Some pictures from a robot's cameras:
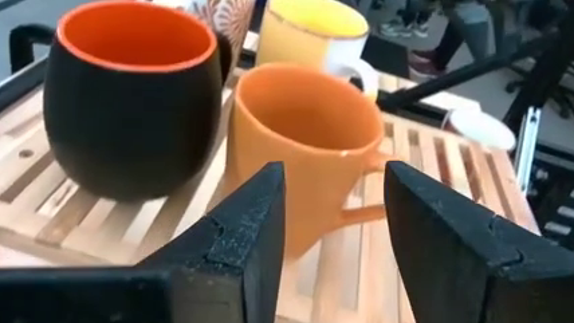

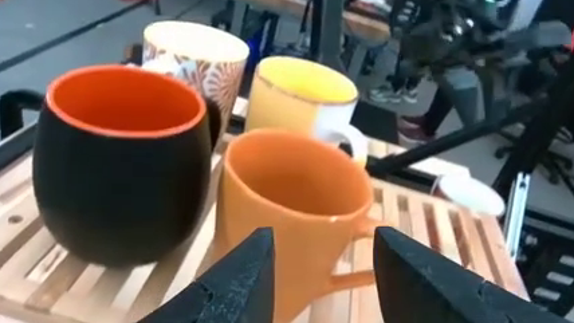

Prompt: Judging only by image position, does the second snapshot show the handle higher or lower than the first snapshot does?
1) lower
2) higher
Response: 1)

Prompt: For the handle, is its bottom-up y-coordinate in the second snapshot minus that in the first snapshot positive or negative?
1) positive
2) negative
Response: 2)

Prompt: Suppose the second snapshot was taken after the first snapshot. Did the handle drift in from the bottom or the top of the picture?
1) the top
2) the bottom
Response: 1)

